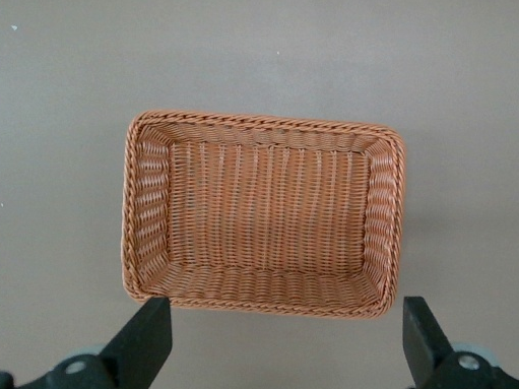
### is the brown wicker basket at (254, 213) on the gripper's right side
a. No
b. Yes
a

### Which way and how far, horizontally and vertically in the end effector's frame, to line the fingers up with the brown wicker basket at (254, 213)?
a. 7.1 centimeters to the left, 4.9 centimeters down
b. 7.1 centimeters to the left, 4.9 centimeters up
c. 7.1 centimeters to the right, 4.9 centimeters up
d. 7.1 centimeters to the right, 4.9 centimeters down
a

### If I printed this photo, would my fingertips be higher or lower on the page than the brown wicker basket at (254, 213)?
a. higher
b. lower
b

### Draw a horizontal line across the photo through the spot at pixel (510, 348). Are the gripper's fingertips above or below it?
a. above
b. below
a

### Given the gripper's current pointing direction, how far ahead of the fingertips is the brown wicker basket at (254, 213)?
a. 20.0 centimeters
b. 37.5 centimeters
b

